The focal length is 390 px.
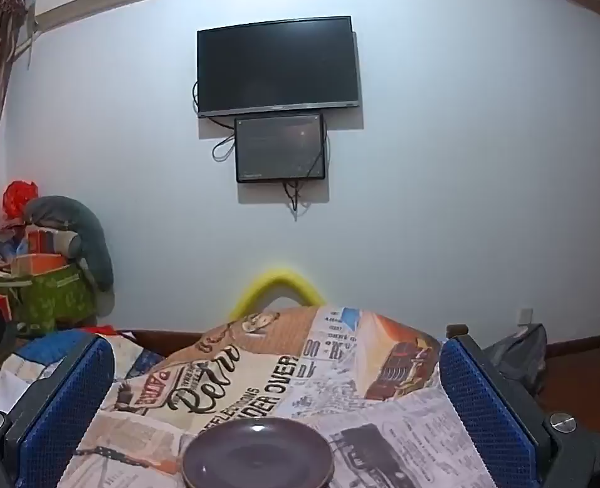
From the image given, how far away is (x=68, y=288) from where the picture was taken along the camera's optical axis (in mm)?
1618

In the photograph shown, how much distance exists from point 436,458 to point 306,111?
1.475 meters

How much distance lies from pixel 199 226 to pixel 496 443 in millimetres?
1802

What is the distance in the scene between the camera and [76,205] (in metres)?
1.688

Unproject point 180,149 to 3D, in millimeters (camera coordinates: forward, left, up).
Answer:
(1753, 565, 450)

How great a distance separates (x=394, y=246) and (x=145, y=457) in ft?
4.865

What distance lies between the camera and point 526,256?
67.34 inches

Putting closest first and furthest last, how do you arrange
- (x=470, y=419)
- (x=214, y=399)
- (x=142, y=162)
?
(x=470, y=419)
(x=214, y=399)
(x=142, y=162)

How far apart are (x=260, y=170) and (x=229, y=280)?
54.7cm

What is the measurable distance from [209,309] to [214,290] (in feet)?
0.338

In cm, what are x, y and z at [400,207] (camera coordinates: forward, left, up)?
(172.0, -45.9, 16.1)

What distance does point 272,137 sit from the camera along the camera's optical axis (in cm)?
163.5

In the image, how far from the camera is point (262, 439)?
503mm

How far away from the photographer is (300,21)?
1.557 meters

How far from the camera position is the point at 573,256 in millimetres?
1691

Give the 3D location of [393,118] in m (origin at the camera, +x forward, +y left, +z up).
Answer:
(1.662, -0.428, 0.562)

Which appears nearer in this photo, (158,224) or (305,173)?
(305,173)

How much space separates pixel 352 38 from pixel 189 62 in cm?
78.8

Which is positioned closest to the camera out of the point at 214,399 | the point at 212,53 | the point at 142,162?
the point at 214,399

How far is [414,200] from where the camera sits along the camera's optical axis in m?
1.711

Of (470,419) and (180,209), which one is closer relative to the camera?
(470,419)

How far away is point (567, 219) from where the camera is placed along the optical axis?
1.664m
